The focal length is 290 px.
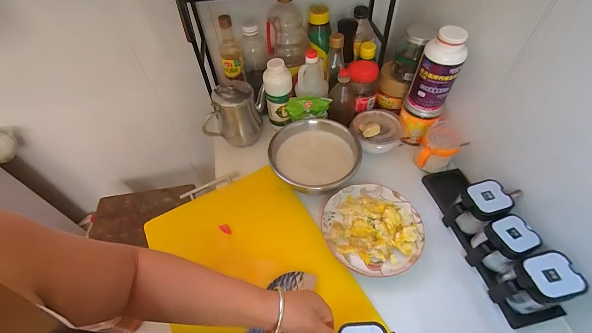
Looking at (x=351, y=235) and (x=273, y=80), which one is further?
(x=273, y=80)

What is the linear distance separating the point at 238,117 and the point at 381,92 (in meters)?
0.402

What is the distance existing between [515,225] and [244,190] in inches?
21.74

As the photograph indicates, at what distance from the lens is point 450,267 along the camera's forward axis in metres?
0.576

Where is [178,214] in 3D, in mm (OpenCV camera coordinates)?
(-271, 110, 660)

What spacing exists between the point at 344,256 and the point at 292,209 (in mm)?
151

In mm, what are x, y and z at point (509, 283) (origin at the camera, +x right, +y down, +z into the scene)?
(361, 198, 485)

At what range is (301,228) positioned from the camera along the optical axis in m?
0.616

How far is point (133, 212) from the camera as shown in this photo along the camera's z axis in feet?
3.472

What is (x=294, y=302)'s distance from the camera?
15.79 inches

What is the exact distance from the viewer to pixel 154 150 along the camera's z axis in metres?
1.191

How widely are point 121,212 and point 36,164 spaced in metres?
0.331

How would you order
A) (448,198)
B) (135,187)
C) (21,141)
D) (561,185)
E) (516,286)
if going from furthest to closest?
(135,187)
(21,141)
(448,198)
(561,185)
(516,286)

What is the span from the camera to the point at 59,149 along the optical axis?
1052mm

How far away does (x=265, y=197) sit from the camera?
26.43 inches

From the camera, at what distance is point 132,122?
1.117 m

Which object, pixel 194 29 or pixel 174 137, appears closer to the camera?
pixel 194 29

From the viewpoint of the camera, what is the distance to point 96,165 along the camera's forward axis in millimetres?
1126

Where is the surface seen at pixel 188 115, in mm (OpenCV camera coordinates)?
(-422, -199, 1120)

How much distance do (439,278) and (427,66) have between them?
0.437m

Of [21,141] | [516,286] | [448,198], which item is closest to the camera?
[516,286]

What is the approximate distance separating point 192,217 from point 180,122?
24.37 inches

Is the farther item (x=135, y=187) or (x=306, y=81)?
(x=135, y=187)
